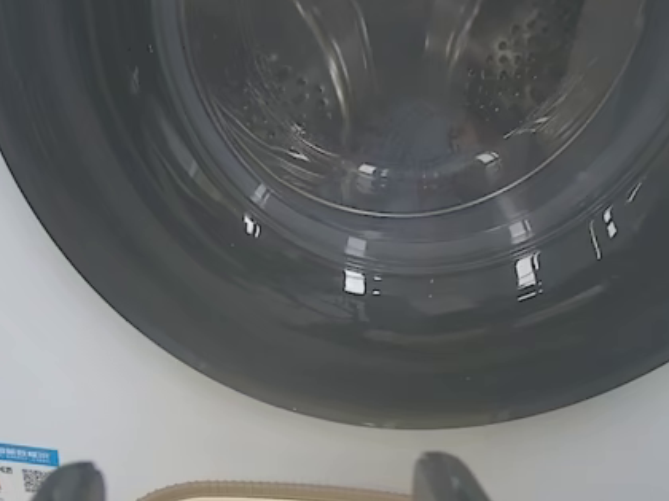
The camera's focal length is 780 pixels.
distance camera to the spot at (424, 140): 19 inches
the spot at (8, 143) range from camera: 16 inches
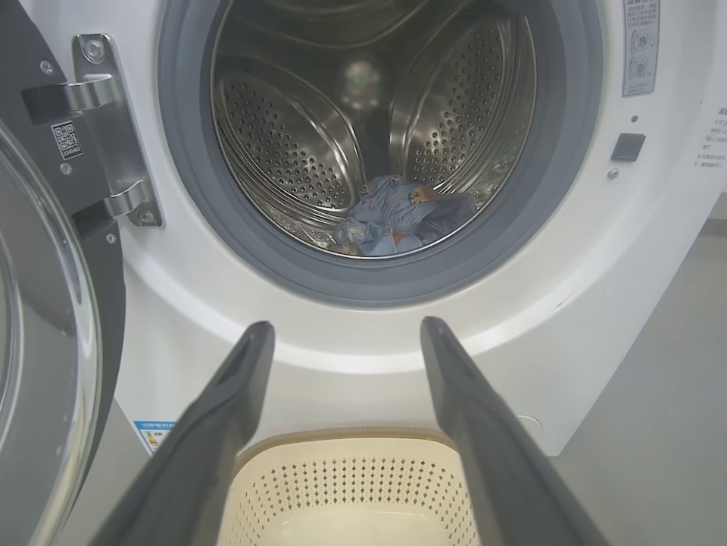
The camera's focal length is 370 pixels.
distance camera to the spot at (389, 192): 20 inches
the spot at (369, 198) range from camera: 21 inches
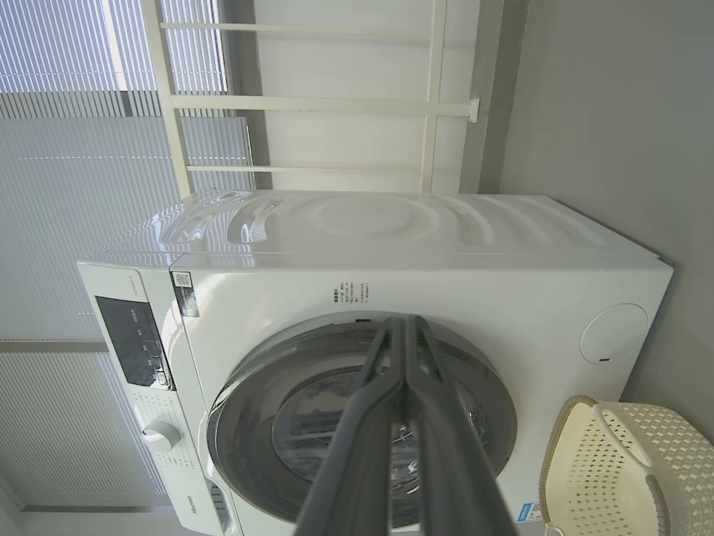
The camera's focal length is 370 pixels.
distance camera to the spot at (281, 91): 44 inches
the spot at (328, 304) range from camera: 18 inches
